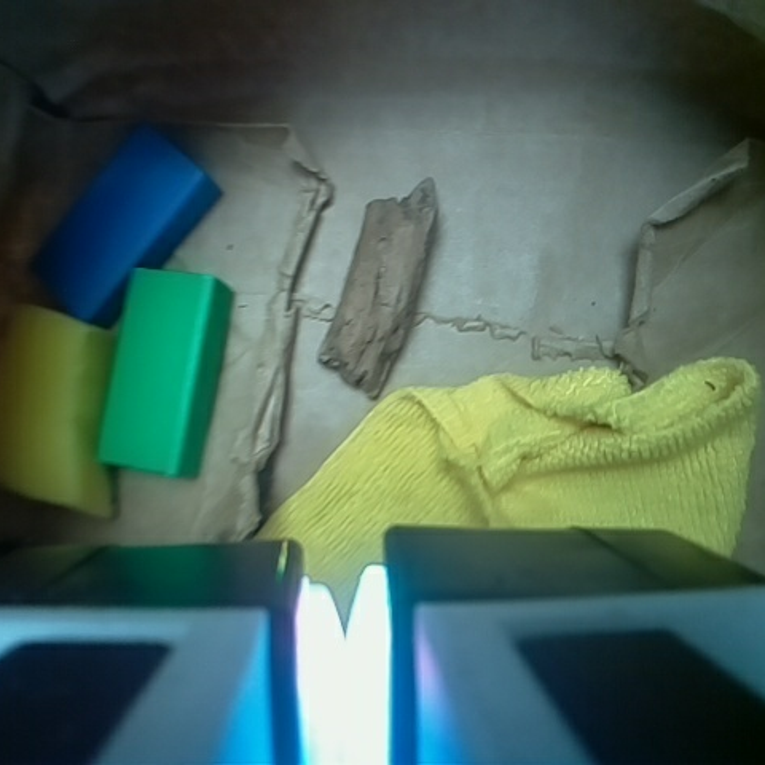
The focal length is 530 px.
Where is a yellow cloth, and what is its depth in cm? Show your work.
Location: (504, 450)
Edges: (273, 516), (752, 443)
Apparent span = sqrt((752 - 273)**2 + (516 - 443)**2) = 485 px
True span ~ 12.8 cm
Depth = focal length * true span / apparent span = 530 * 12.8 / 485 = 14.0 cm
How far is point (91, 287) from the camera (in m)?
0.162
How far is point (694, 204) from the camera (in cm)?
14.2
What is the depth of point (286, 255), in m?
0.164
